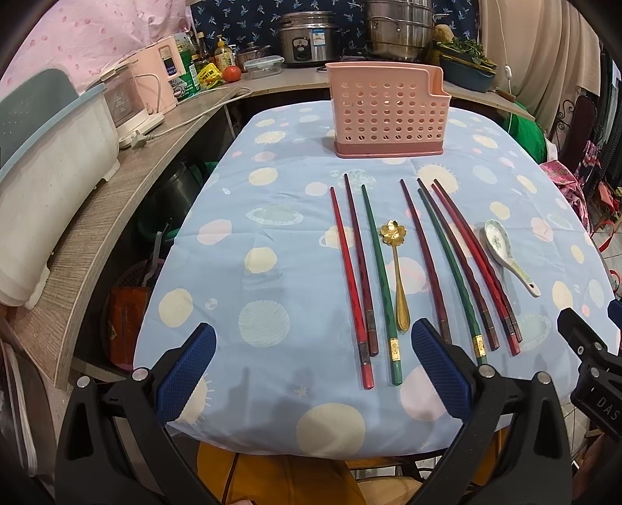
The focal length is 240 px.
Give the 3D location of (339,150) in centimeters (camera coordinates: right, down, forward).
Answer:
(4.3, -15.9, 34.9)

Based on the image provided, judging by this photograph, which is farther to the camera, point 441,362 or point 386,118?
point 386,118

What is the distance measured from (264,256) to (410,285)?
0.152 m

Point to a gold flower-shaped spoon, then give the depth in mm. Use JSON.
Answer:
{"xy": [397, 272], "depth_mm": 222}

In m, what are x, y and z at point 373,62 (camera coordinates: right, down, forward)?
(0.093, -0.288, 0.269)

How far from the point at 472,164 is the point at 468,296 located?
0.831 feet

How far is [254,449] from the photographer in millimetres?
141

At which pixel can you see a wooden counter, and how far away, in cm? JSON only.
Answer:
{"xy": [117, 187], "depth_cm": 28.7}

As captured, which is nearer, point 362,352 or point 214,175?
point 362,352

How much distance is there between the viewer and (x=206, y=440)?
0.472 ft

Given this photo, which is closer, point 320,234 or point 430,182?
point 320,234

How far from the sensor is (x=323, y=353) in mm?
185

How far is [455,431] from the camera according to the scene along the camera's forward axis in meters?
0.124

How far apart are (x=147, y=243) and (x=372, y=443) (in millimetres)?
657

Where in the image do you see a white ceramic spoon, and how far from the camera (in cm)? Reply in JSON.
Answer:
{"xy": [505, 253], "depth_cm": 20.8}

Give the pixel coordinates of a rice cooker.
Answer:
[307, 39]

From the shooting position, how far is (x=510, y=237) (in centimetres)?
22.4

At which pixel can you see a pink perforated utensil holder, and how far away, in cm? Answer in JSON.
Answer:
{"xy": [389, 117], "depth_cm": 29.0}

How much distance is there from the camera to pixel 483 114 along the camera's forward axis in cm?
61.2

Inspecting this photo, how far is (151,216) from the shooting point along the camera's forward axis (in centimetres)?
53.8

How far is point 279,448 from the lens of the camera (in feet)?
0.456

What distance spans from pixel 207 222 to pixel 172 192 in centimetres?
32.6
